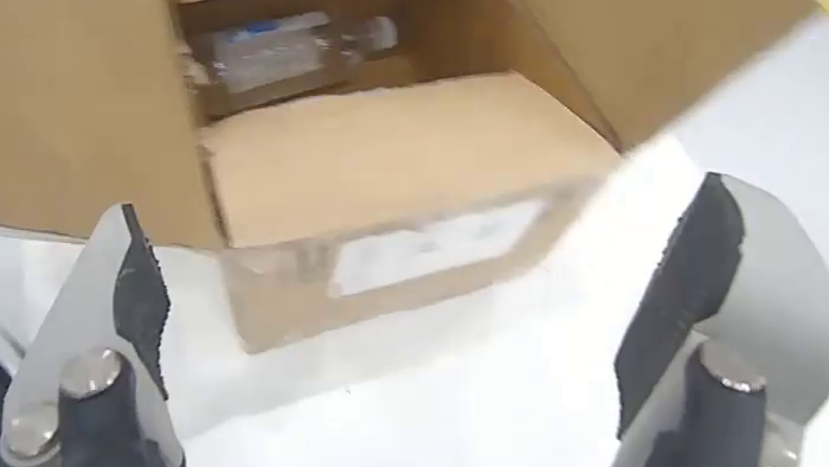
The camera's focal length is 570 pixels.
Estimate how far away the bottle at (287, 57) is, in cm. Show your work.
Physical size ≈ 16.2 cm
Opposite edges: (208, 77), (395, 31)
Size in the image = √((395 − 208)² + (77 − 31)²) = 193 px
Distance = focal length × physical size ÷ size in the image = 570 × 16.2 ÷ 193 = 47.8 cm
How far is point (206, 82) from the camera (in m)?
0.44
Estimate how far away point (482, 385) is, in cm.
41.7
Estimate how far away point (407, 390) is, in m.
0.41
